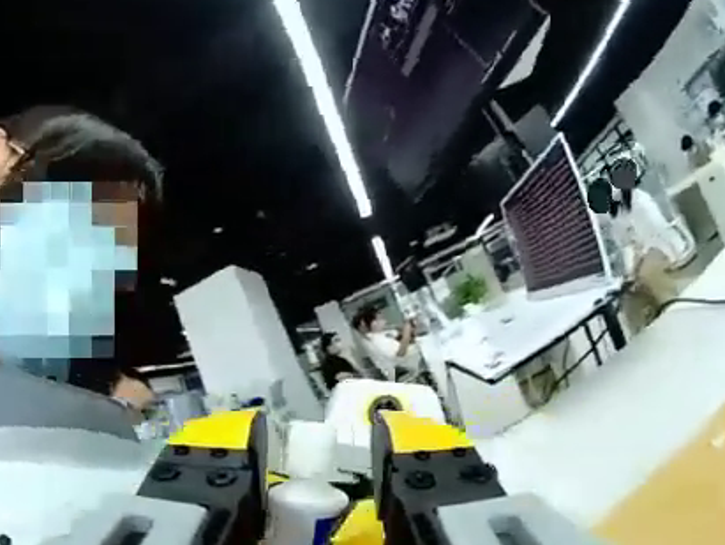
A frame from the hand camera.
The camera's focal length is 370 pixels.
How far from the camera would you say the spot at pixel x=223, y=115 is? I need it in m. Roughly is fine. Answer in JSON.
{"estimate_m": 2.5}
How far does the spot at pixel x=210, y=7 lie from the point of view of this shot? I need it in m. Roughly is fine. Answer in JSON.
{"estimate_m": 1.7}
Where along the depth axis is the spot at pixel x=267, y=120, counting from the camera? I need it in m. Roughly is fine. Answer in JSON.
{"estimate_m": 2.8}
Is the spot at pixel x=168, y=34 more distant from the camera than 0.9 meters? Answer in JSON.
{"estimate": true}
